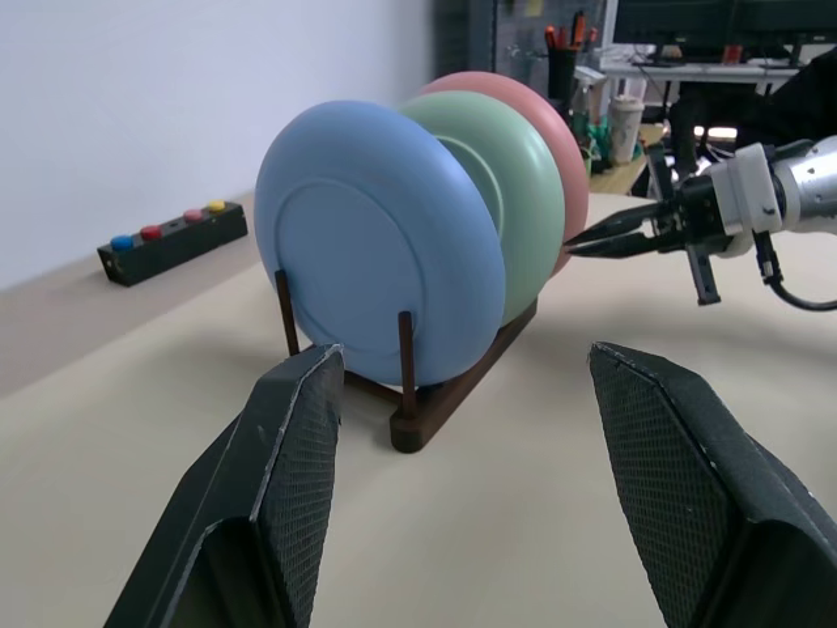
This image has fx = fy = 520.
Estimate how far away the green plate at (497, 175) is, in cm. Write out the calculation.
Physical size ~ 12.9 cm
Edge pixels: (456, 91), (547, 278)
Size in pixels = sqrt((547 - 456)**2 + (278 - 91)**2) = 208 px
Distance = focal length * physical size / size in pixels = 520 * 12.9 / 208 = 32.2 cm
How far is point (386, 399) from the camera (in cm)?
33.7
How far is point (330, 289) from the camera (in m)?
0.30
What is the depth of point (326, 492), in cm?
8.3
